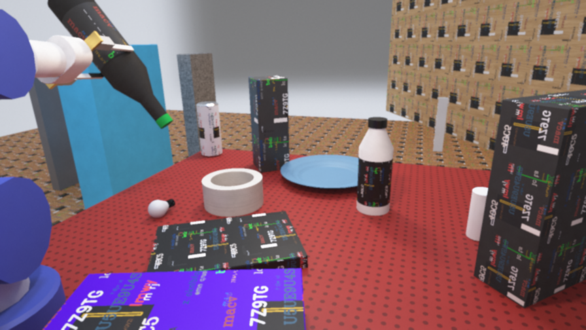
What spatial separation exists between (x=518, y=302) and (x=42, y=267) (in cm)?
53.1

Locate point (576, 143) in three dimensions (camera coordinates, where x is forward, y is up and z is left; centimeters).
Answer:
(34.0, 2.0, -26.4)

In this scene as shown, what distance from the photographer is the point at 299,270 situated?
35.7cm

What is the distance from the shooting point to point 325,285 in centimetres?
43.3

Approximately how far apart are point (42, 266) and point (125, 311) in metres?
0.18

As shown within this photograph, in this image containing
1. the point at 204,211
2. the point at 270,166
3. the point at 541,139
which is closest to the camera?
the point at 541,139

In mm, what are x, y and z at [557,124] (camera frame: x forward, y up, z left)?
(330, 37, -240)

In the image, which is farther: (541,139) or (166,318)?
(541,139)

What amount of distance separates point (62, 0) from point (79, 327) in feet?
2.04

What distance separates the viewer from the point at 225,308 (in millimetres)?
308

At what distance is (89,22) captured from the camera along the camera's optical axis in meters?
0.68

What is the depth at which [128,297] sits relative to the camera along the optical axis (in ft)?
1.06

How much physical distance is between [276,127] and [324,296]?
0.44 meters

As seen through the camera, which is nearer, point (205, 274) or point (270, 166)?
point (205, 274)

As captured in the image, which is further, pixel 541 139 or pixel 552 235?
pixel 552 235

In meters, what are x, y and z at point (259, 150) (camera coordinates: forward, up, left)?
(0.792, 0.032, 0.073)

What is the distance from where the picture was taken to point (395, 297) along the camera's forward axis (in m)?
0.41

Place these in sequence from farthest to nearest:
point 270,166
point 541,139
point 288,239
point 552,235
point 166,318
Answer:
1. point 270,166
2. point 288,239
3. point 552,235
4. point 541,139
5. point 166,318

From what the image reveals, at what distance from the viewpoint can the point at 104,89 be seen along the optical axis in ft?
6.70

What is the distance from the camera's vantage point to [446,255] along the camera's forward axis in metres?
0.49

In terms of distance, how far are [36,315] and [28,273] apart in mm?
41

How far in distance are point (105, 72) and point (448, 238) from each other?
2.189 ft

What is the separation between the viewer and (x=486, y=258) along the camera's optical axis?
0.42m
